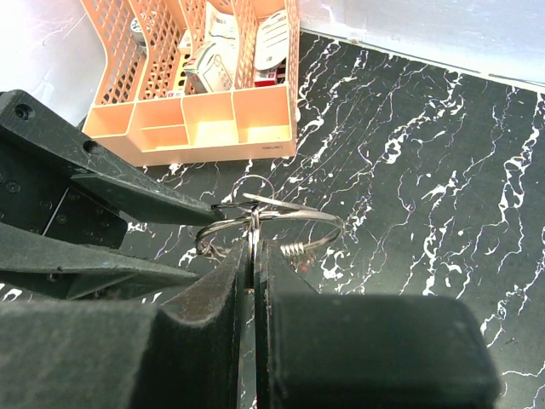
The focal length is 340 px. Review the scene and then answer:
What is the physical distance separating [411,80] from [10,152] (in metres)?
0.546

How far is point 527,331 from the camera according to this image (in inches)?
14.39

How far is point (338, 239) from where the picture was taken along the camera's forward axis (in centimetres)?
45.5

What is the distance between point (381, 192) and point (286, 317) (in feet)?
1.498

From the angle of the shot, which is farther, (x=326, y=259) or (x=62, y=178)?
(x=326, y=259)

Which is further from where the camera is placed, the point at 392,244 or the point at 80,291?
the point at 392,244

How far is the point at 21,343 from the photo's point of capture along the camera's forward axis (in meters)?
0.035

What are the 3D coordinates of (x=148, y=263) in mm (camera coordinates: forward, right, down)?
(168, -63, 28)

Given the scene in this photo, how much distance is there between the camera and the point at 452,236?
1.392ft

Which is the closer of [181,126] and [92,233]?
[92,233]

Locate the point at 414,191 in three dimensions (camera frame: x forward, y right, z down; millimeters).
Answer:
(460, 194, -23)

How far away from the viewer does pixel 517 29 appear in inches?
18.35

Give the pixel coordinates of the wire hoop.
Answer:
(294,216)

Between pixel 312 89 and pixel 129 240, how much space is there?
0.392m

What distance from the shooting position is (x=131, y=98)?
2.069 feet

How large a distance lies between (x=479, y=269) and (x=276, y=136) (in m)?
0.341

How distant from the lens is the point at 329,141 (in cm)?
52.3

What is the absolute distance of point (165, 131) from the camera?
0.529 metres
